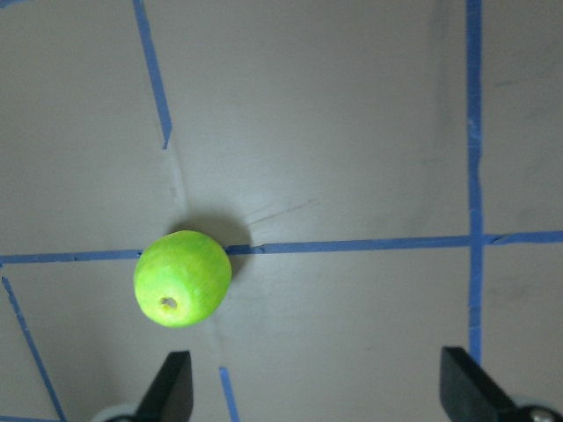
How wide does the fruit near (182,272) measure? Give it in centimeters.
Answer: Approximately 8.1 centimeters.
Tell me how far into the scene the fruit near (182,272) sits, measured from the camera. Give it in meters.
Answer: Approximately 0.328 meters.
